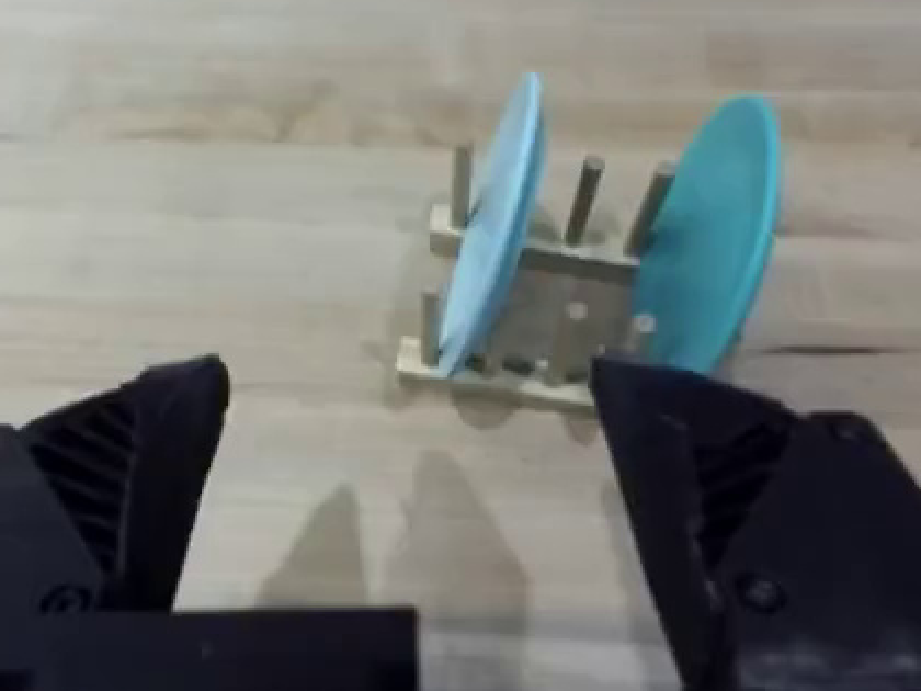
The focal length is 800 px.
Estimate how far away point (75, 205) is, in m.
0.39
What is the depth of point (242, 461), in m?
0.32
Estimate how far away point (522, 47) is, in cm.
42.8
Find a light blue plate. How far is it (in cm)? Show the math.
Location: (509, 174)
Edge pixels: (460, 368), (535, 75)
Size in the image = √((535 - 460)² + (368 - 75)²) = 302 px
Actual size ≈ 10.0 cm
Distance from the camera = focal length × actual size / size in the image = 800 × 10.0 / 302 = 26.5 cm
